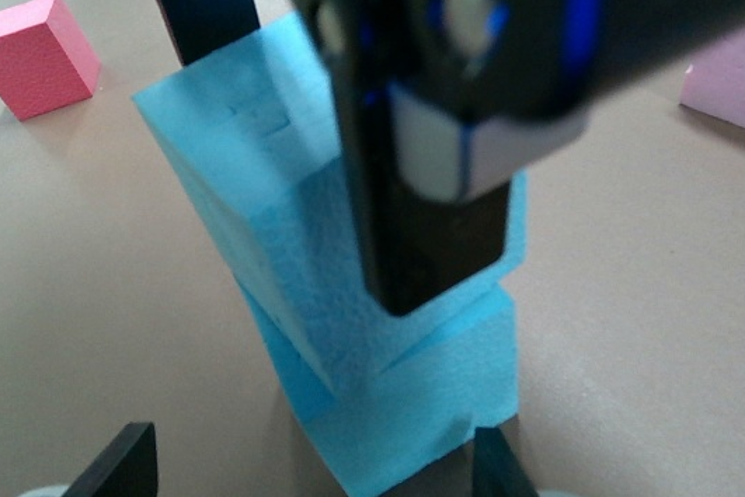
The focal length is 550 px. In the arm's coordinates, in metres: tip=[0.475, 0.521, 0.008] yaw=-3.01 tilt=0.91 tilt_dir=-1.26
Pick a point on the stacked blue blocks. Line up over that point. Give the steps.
Stacked blue blocks: pixel (366, 325)
Spot straight below the gripper: (319, 438)
Gap right in the image ≈ 0.028 m
Gap up in the image ≈ -0.007 m, ignoring height (the point only appears above the landing spot because of the viewpoint)
Image right, in the arm's axes = (cos(yaw), sin(yaw)) = (cos(-3.01), sin(-3.01)) = (-0.991, -0.131)
Image up, in the arm's axes = (-sin(yaw), cos(yaw)) = (0.131, -0.991)
Move = gap right · image right + gap up · image up = 0.028 · (-0.991, -0.131) + (-0.007) · (0.131, -0.991) = (-0.029, 0.003) m
New position = tip + move = (0.475, 0.521) + (-0.029, 0.003) = (0.446, 0.524) m
Length of the move = √((-0.029)² + 0.003²) = 0.029 m
Already lined up (within 0.02 m)? 0.029 ≥ 0.02, so no
